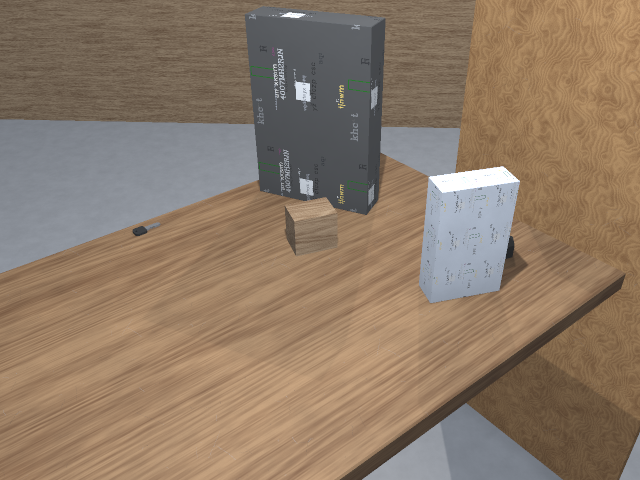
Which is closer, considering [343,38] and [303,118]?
[343,38]

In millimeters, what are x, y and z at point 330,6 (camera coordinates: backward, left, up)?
(-3030, -54, 1192)

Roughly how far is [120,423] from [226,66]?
2.903 m

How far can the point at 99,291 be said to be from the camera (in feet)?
2.587

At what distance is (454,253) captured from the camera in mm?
718

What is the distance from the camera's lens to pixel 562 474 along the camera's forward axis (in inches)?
58.98

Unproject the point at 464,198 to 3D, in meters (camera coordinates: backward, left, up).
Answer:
(-0.676, -0.165, 0.047)

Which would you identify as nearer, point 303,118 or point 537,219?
point 303,118

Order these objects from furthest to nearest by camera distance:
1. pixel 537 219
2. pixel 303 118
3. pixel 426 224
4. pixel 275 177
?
pixel 537 219 > pixel 275 177 > pixel 303 118 > pixel 426 224

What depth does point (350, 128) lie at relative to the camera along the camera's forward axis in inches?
34.06

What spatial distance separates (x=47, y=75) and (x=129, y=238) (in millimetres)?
2955

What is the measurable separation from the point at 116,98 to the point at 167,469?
3217mm

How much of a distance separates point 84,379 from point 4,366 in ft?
0.332

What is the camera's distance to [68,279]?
0.812 meters

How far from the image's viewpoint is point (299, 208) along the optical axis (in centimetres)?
84.1

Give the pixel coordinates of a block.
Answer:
[311, 226]

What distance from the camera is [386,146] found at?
3.151 metres

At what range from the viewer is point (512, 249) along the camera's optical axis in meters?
0.824
